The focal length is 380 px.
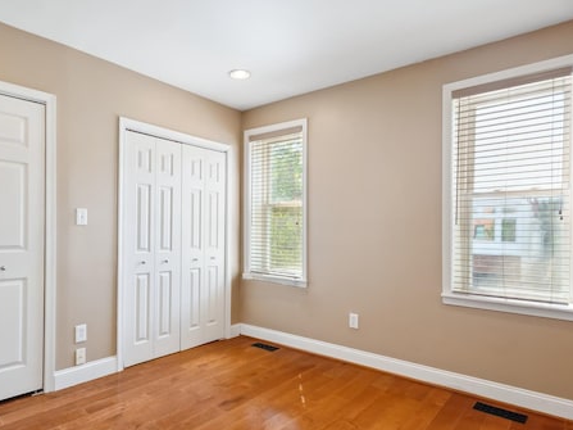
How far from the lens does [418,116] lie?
3195mm

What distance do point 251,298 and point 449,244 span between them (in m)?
2.13

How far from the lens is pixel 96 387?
2709 millimetres

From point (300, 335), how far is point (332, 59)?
2559 millimetres

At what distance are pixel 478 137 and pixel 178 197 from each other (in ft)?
8.43

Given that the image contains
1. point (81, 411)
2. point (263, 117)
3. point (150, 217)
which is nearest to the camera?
point (81, 411)

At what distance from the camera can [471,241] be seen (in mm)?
2978

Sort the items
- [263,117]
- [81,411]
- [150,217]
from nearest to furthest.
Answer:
[81,411] → [150,217] → [263,117]

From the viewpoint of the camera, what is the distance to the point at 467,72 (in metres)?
3.00

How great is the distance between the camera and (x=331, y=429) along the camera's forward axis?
2310 millimetres

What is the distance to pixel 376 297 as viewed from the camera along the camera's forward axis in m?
3.36

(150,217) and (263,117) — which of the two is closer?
(150,217)

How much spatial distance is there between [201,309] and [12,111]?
7.89 ft

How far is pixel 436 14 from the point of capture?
8.20ft

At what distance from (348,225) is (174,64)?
6.73 feet

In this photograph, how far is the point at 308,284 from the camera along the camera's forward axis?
3.77m

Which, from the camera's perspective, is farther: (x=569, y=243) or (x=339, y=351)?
(x=339, y=351)

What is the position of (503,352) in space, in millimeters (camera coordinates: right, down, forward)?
(1505, 966, 2800)

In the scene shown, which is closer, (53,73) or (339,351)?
(53,73)

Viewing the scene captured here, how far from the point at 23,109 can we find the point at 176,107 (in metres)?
1.36

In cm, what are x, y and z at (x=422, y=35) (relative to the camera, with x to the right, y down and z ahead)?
(93, -124, 275)

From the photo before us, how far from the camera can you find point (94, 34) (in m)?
2.56

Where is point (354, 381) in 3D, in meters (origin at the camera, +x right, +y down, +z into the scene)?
(0.53, 1.33, 3.05)
